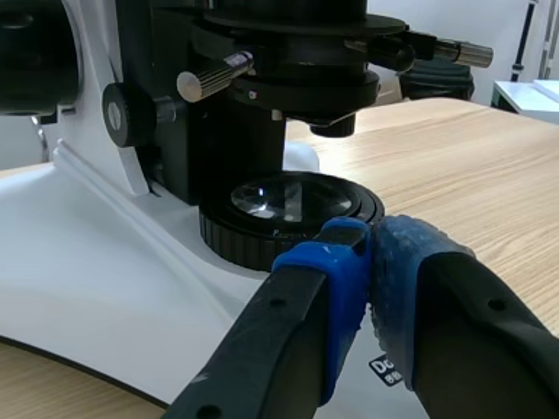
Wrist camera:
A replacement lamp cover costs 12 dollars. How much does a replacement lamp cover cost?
12 dollars

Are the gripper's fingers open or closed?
The gripper's fingers are closed or nearly closed, with their tips together.

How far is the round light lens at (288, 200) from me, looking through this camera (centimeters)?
19.8 cm

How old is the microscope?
The photo can't show that.

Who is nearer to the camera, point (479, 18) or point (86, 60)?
Point (86, 60)

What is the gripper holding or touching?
The gripper's fingertips are together at the edge of the round black lens housing, but it's not clear whether they are touching it, and nothing is visibly held between them.

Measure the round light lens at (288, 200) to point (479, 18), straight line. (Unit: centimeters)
250.4 cm

